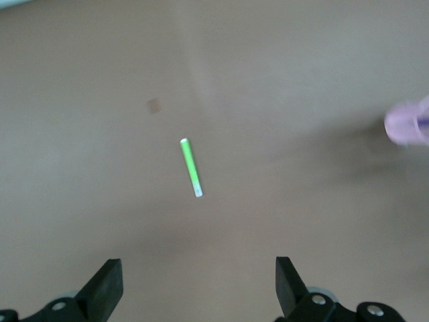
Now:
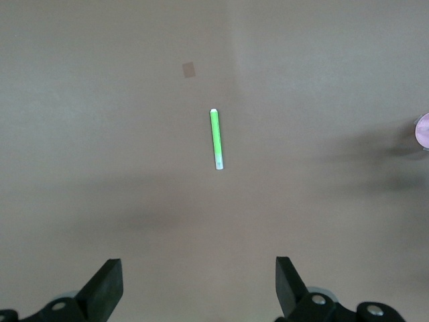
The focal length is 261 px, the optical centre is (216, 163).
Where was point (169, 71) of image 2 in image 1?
[136, 110]
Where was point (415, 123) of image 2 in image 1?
[384, 120]
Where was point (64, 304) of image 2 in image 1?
on the gripper
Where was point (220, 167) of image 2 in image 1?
[200, 194]
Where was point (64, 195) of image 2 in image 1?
[52, 245]
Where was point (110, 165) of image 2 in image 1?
[93, 208]
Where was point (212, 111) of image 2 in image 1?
[183, 140]
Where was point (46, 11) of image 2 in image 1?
[13, 74]
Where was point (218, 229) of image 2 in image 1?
[209, 255]
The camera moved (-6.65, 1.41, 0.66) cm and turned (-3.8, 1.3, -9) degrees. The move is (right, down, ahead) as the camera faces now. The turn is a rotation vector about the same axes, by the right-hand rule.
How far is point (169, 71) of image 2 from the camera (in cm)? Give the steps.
In image 1: (136, 110)
Lens distortion: small
With the camera's turn undone = (136, 110) rotated by (3.8, -1.3, 9) degrees = (139, 79)
Disparity in x = 139 - 169 = -30 px
Pixels from centre = 139 - 216 = -77 px
Depth = (focal length * move right - pixels from centre * move ahead) / disparity = (261 * (-6.65) - (-77) * 0.66) / (-30) = (-1735.65 - (-50.82)) / (-30) = -1684.83 / (-30) = 56.2 cm
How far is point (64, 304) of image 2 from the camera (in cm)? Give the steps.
In image 1: it moves with the camera, so can't triangulate
Estimated depth ~ 10.3 cm
